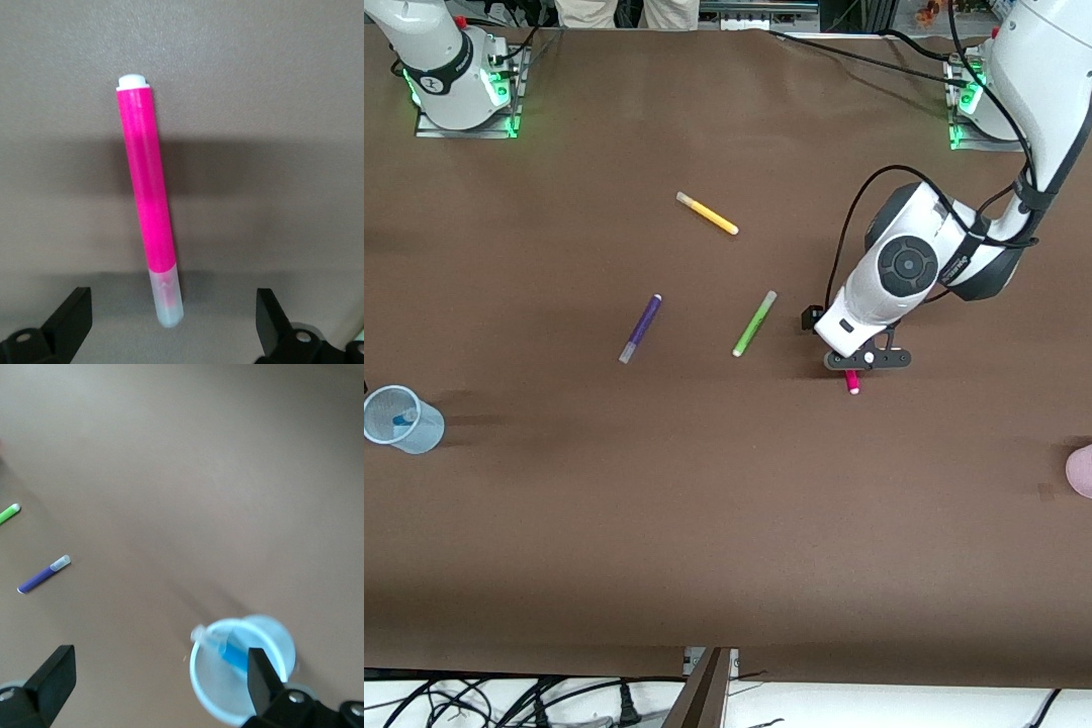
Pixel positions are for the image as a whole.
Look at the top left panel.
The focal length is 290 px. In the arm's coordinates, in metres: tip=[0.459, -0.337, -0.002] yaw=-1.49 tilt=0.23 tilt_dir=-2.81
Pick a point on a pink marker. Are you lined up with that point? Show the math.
Pink marker: pixel (148, 205)
Where the gripper would land: (174, 296)
Gap right in the picture ≈ -0.010 m
Gap up in the picture ≈ 0.056 m
Picture right, in the arm's axes = (cos(yaw), sin(yaw)) = (cos(-1.49), sin(-1.49)) = (0.081, -0.997)
Picture up, in the arm's axes = (-sin(yaw), cos(yaw)) = (0.997, 0.081)
Move = gap right × picture right + gap up × picture up = -0.010 × (0.081, -0.997) + 0.056 × (0.997, 0.081) = (0.055, 0.015) m
Target = tip + move = (0.459, -0.337) + (0.055, 0.015) = (0.514, -0.322) m
Length of the move = √(0.055² + 0.015²) = 0.057 m
Lined up (within 0.02 m)? 0.057 ≥ 0.02, so no
